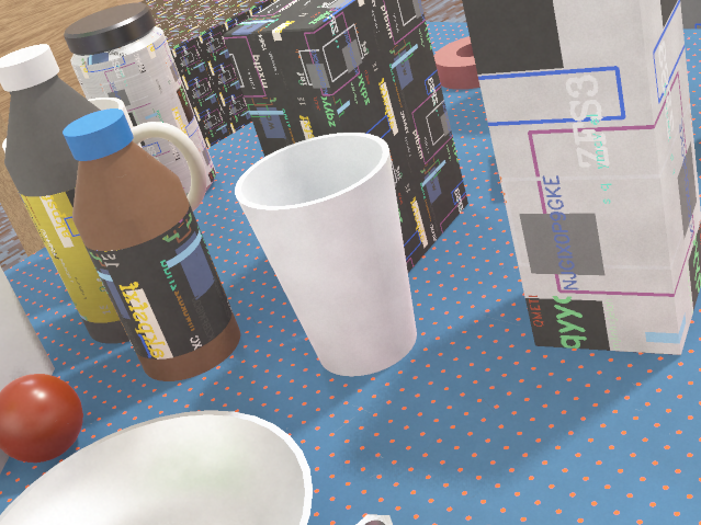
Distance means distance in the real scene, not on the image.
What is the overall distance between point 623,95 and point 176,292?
0.241 metres

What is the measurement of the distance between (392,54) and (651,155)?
7.10 inches

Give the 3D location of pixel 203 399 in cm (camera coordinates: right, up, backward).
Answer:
(-7.4, -6.9, -49.3)

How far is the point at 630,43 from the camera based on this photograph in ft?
1.160

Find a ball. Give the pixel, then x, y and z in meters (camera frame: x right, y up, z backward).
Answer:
[36,418], at (-0.146, -0.073, -0.460)

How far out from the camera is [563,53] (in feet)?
1.205

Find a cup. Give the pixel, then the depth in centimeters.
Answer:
(336, 247), 42.9 centimeters

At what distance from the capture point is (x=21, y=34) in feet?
5.807

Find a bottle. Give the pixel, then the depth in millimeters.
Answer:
(148,251), 476 millimeters

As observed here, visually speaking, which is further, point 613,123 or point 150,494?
point 150,494

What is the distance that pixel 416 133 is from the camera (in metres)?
0.538

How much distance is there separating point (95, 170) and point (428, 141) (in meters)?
0.186

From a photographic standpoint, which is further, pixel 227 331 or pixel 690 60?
pixel 690 60

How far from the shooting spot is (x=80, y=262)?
0.537 m

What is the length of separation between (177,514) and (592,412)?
0.598 feet

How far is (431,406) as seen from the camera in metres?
0.440

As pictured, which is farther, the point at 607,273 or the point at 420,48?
the point at 420,48

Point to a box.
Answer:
(355, 90)

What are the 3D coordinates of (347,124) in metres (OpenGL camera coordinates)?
(-0.002, 0.069, -0.484)

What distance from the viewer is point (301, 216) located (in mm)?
418

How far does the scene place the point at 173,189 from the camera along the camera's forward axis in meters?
0.482
